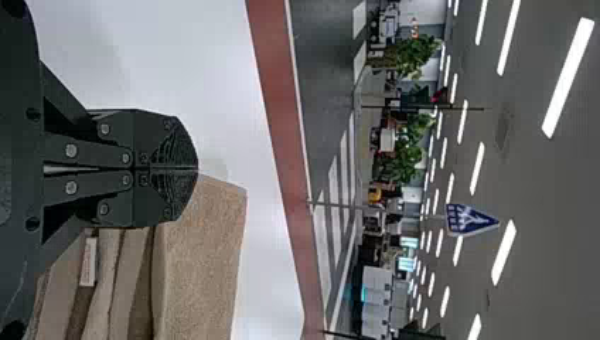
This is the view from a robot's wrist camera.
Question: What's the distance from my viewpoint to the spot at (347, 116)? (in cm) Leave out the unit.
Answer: 600.7

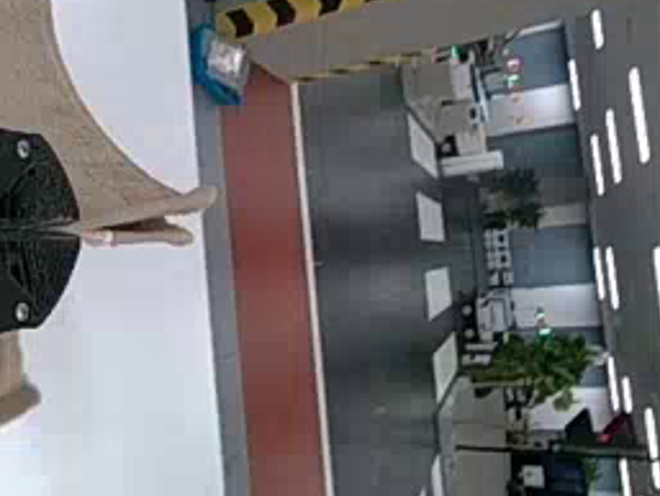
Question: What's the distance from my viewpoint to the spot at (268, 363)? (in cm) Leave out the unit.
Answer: 257.6

